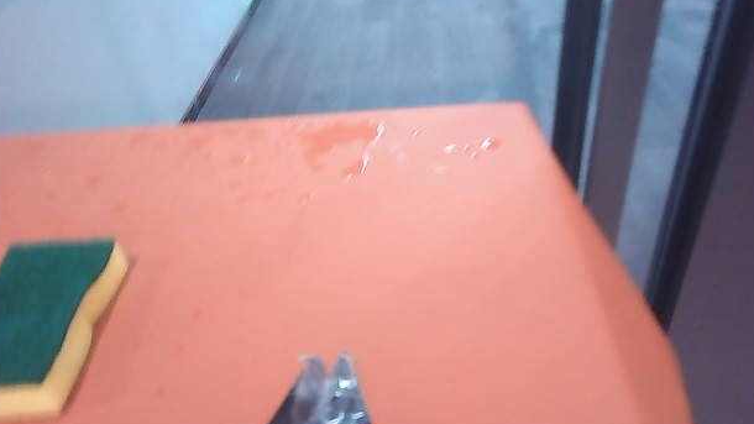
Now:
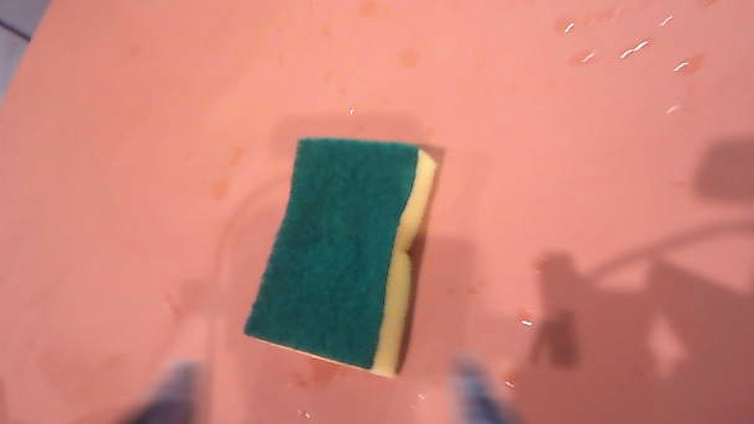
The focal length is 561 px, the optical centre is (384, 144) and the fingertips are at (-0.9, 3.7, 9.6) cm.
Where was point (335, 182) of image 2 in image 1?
[36, 271]
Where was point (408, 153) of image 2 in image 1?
[105, 245]
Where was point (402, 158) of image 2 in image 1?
[99, 249]
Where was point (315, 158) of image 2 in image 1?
[22, 257]
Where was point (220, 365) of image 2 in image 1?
out of view
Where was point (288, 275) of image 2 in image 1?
out of view
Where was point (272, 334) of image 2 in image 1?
out of view
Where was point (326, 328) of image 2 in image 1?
[5, 362]
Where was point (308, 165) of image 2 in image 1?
[14, 261]
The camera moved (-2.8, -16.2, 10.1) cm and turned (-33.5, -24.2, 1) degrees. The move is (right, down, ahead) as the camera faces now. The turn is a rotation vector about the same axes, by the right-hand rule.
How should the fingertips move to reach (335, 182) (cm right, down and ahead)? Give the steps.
Same point in image 1: (36, 271)
Lens distortion: small
Without the rotation = (36, 271) rotated by (33.5, 24.2, -1) degrees = (306, -64)
Shift in y = -64 - 182 = -246 px
Pixels from centre = -64 - 144 = -208 px
Depth = (focal length * move down - pixels from centre * move ahead) / shift = (561 * (-16.2) - (-208) * 10.1) / (-246) = (-9088.2 - (-2100.8)) / (-246) = -6987.4 / (-246) = 28.4 cm
Right of the camera = (x - centre x) * depth / focal length = (335 - 384) * 28.4 / 561 = -2.5 cm
Down from the camera = (y - centre y) * depth / focal length = (182 - 144) * 28.4 / 561 = 1.9 cm
Offset = (right, down, depth) - fingertips = (-2.5, 1.9, 28.4) - (-0.9, 3.7, 9.6) = (-1.6, -1.8, 18.8) cm
Is that point where the fingertips would close? no
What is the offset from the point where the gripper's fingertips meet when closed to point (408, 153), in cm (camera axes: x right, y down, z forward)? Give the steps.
Same point in image 1: (105, 245)
Lens distortion: small
Without the rotation = (105, 245) rotated by (33.5, 24.2, -1) degrees = (358, -93)
Shift in y = -93 - 153 = -246 px
Pixels from centre = -93 - 144 = -237 px
Depth = (focal length * move down - pixels from centre * move ahead) / shift = (561 * (-16.2) - (-237) * 10.1) / (-246) = (-9088.2 - (-2393.7)) / (-246) = -6694.5 / (-246) = 27.2 cm
Right of the camera = (x - centre x) * depth / focal length = (408 - 384) * 27.2 / 561 = 1.2 cm
Down from the camera = (y - centre y) * depth / focal length = (153 - 144) * 27.2 / 561 = 0.4 cm
Offset = (right, down, depth) - fingertips = (1.2, 0.4, 27.2) - (-0.9, 3.7, 9.6) = (2.1, -3.3, 17.6) cm
Is that point where the fingertips would close? no
